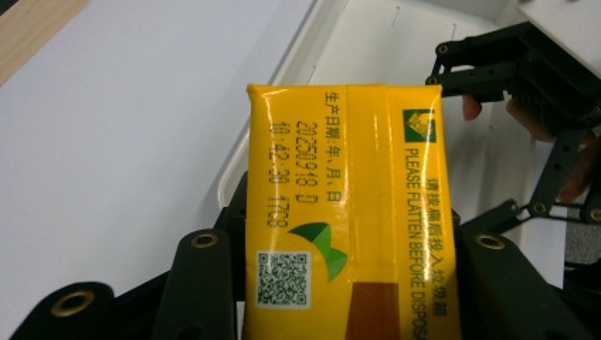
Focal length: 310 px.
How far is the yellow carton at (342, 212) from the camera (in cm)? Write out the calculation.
Physical size ≈ 4.7 cm
Edges: (247, 212), (450, 212)
Size in the image = 450 - 247 = 203 px
Distance from the camera = focal length * physical size / size in the image = 310 * 4.7 / 203 = 7.2 cm
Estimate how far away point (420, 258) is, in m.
0.069
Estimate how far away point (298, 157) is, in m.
0.072
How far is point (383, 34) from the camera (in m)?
0.322
